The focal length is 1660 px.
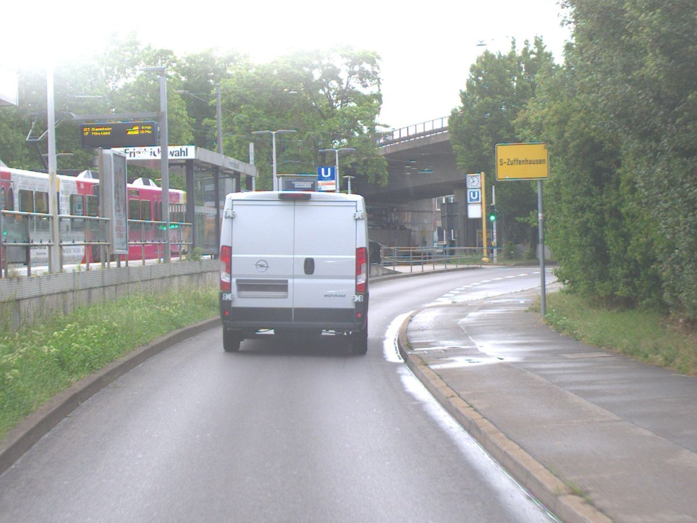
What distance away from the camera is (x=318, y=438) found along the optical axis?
42.9ft

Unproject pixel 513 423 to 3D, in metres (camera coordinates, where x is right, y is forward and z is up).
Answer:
(1.30, 13.06, -1.27)

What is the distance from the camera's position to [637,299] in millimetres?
26150

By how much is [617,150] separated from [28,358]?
13.2m

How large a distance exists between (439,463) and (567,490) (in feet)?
7.37

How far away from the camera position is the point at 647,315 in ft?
81.3

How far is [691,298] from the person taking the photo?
21592mm

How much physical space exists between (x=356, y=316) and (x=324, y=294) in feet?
1.71

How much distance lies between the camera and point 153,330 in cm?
2263

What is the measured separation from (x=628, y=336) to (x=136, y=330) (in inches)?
249

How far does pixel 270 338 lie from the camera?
22562 mm

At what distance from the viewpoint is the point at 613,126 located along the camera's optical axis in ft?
77.0

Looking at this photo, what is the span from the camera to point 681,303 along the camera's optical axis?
21578mm

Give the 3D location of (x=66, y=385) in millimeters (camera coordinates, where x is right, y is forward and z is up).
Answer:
(-2501, 14669, -1094)

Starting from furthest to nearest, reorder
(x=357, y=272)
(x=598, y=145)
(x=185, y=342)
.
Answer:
1. (x=598, y=145)
2. (x=185, y=342)
3. (x=357, y=272)

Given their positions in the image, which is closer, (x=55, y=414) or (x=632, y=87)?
(x=55, y=414)

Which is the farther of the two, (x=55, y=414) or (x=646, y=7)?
(x=646, y=7)

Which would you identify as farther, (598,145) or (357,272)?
(598,145)

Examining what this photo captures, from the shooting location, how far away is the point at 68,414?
13574 millimetres

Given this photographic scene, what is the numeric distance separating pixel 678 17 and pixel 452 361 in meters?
4.83

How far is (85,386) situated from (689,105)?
800cm

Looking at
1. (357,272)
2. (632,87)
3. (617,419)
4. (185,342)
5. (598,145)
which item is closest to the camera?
(617,419)

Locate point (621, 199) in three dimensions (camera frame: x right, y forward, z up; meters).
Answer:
(4.23, 25.74, 0.95)
